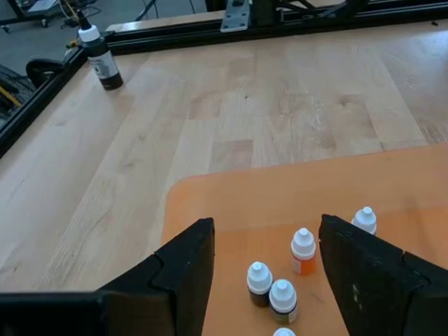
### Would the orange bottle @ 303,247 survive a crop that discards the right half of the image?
no

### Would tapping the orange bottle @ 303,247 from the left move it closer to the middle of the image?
no

